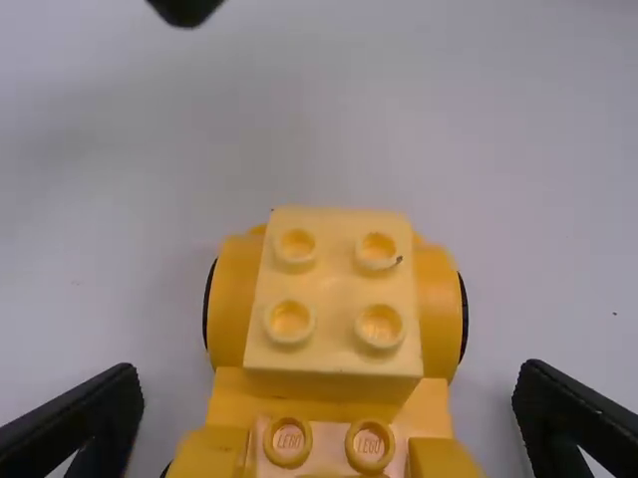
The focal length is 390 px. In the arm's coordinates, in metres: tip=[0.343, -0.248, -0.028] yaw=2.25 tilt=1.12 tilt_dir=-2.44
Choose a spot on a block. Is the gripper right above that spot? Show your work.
Block: pixel (333, 336)
Spot straight below the gripper: (329, 383)
Gap right in the picture ≈ 0.002 m
Gap up in the picture ≈ 0.000 m
Picture right, in the arm's axes = (cos(yaw), sin(yaw)) = (cos(2.25), sin(2.25)) = (-0.628, 0.778)
Picture up, in the arm's axes = (-sin(yaw), cos(yaw)) = (-0.778, -0.628)
Move = gap right · picture right + gap up · picture up = 0.002 · (-0.628, 0.778) + 0.000 · (-0.778, -0.628) = (-0.001, 0.002) m
Goal = tip + move = (0.343, -0.248) + (-0.001, 0.002) = (0.342, -0.246) m
Distance to move = √((-0.001)² + 0.002²) = 0.002 m
Lined up (within 0.02 m)? 0.002 < 0.02, so yes
